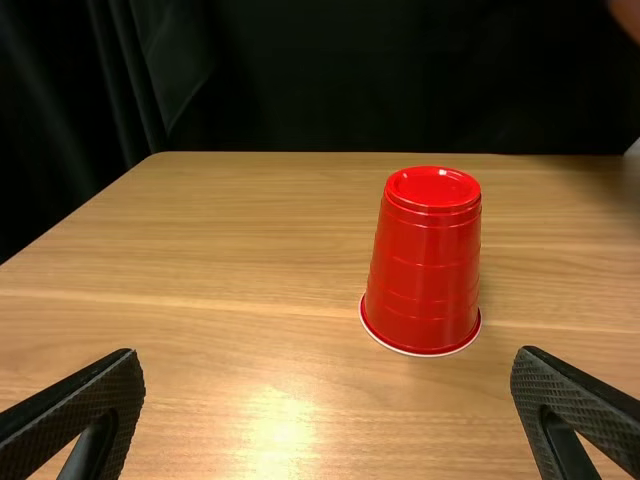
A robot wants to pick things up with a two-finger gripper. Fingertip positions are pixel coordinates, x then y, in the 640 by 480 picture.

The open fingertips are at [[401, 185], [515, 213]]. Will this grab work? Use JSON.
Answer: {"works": false, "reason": "slips"}

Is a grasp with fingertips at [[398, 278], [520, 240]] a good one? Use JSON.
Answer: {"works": false, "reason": "slips"}

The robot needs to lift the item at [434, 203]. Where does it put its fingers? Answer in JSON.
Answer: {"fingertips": [[361, 225], [497, 239]]}

